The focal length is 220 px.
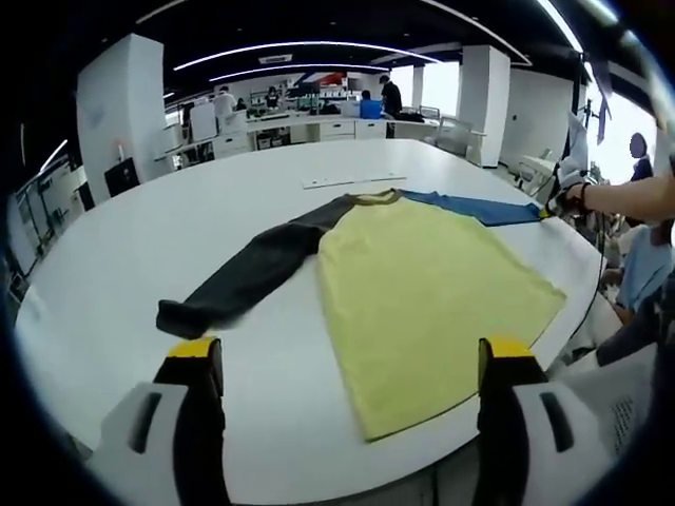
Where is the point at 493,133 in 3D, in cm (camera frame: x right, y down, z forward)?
(286.4, -226.7, 325.8)

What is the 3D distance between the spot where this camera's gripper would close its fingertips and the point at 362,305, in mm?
147

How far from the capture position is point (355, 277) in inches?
11.91

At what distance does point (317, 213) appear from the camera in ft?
1.441

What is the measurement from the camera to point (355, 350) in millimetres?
222

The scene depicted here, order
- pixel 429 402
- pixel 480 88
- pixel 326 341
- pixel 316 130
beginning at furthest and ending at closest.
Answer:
pixel 480 88
pixel 316 130
pixel 326 341
pixel 429 402

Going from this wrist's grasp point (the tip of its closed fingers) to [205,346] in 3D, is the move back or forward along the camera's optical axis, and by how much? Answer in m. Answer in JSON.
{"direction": "back", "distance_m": 0.044}

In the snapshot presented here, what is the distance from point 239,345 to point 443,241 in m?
0.349

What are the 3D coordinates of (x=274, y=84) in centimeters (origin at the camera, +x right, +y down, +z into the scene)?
(-211.6, -473.9, 490.9)

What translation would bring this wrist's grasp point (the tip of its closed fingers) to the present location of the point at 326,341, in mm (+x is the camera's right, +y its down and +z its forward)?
(-21, 53, 108)

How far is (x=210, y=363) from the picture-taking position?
70 millimetres

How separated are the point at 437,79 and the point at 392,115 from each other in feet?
12.465

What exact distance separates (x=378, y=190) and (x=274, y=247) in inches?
12.23

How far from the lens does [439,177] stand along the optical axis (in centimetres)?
64.3

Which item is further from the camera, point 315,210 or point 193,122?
point 193,122

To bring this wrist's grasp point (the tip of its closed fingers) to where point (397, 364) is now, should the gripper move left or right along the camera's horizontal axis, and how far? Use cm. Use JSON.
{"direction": "right", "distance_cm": 5.4}

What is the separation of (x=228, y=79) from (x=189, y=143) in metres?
4.900

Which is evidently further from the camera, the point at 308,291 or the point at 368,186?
the point at 368,186

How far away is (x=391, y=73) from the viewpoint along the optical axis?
17.575 feet

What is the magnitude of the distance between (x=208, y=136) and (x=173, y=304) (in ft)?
7.540

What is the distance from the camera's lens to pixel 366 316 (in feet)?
0.839

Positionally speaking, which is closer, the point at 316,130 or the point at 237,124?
the point at 237,124

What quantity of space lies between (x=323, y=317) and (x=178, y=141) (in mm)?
2560

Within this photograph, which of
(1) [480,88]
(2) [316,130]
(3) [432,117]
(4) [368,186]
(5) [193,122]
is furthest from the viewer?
(3) [432,117]

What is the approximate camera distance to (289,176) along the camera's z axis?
0.629 m

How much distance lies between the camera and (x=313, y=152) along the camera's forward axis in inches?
34.07

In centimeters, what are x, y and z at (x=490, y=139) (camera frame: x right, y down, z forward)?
(282.5, -214.4, 333.3)
